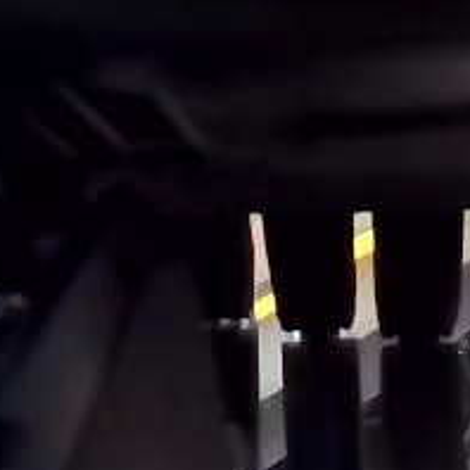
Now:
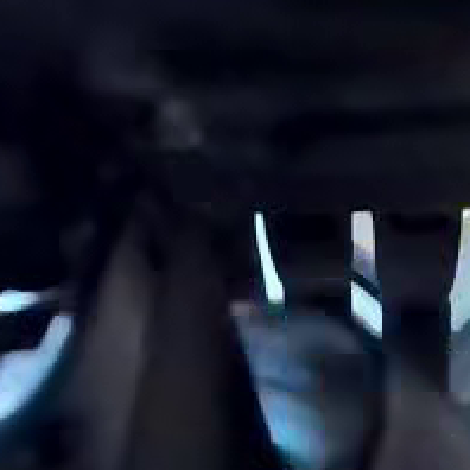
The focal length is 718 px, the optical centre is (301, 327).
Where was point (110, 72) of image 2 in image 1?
on the gripper
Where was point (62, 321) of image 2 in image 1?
moved
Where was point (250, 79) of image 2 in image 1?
on the gripper
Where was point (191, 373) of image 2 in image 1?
on the gripper
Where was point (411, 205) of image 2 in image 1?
on the gripper
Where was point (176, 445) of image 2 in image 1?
on the gripper
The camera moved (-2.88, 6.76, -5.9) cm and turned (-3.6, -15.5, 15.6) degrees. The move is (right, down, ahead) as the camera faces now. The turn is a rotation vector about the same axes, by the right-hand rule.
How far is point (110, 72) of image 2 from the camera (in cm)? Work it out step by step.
Match in image 1: it moves with the camera, so can't triangulate
Depth ≈ 5.1 cm
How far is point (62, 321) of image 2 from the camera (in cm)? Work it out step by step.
Match in image 1: it moved, so can't triangulate
Depth ≈ 5.3 cm
